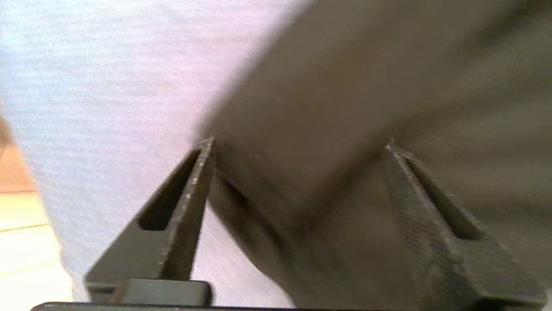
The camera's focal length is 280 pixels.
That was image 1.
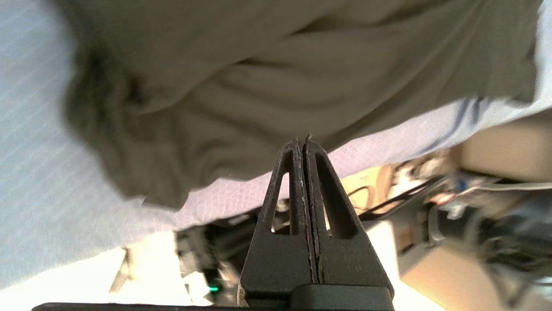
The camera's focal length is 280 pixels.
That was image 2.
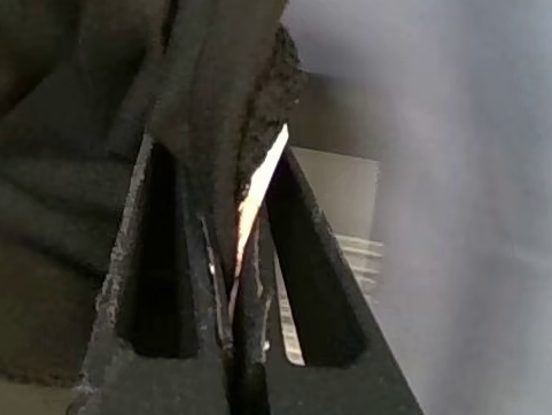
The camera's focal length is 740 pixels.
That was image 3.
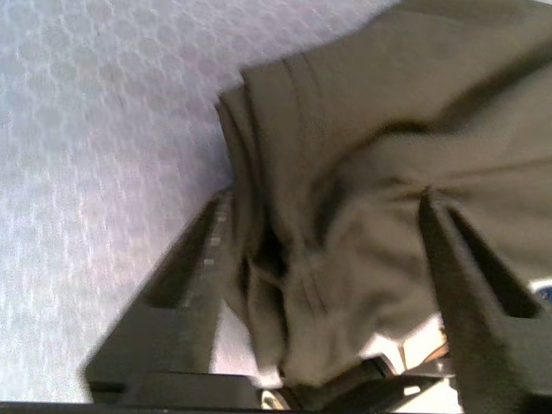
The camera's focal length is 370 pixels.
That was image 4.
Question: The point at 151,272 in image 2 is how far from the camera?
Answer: About 0.543m from the camera.

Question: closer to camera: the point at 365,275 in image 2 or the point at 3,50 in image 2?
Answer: That's the point at 365,275 in image 2.

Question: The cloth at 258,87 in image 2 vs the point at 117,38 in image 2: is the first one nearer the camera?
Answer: No

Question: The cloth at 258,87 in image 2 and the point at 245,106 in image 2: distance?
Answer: Best guess: 0.019m.

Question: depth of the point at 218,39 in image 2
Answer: About 0.171m from the camera.

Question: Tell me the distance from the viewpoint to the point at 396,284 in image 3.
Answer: About 0.316m.

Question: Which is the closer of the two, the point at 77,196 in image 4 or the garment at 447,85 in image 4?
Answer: The point at 77,196 in image 4 is closer to the camera.

